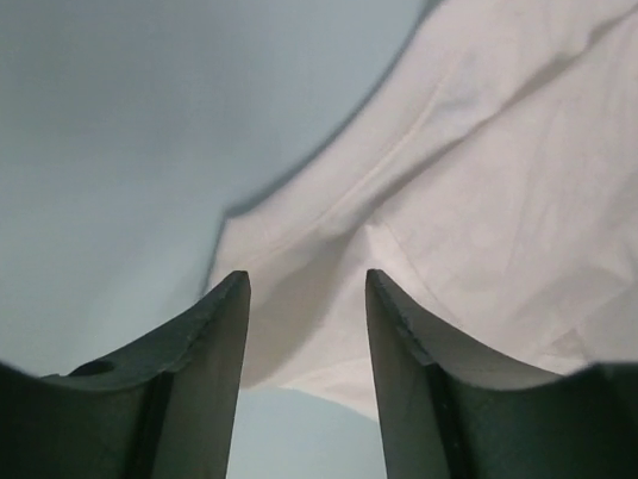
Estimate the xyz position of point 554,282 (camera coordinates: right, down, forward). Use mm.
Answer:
(163, 30, 329)

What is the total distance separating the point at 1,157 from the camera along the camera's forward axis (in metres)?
0.147

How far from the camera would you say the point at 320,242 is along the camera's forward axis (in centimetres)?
21.7

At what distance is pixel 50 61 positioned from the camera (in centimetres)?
14.2

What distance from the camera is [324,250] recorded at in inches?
8.64

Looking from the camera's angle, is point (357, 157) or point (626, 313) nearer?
point (357, 157)

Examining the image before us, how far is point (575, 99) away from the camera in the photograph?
0.259 meters

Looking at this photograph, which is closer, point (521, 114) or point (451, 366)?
point (451, 366)

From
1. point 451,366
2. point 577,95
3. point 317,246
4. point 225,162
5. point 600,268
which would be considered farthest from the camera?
point 600,268

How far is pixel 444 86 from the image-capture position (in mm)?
210

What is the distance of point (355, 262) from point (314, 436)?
0.389 ft

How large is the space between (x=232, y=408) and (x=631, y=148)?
31.7 centimetres

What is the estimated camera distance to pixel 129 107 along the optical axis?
15.8 cm

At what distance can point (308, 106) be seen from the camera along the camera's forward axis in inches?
7.40

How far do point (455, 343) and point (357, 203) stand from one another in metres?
0.132

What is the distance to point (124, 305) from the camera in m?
0.190

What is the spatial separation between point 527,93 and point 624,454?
23.7 centimetres

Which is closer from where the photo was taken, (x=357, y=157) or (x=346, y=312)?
(x=357, y=157)

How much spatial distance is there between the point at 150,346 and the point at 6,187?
0.104 meters

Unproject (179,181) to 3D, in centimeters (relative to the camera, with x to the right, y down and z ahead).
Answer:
(-5.4, -2.2, 17.7)

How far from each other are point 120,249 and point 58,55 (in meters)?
0.072

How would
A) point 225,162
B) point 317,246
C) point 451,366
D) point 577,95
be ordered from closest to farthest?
point 451,366, point 225,162, point 317,246, point 577,95

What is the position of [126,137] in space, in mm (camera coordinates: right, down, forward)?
(-68, -36, 162)
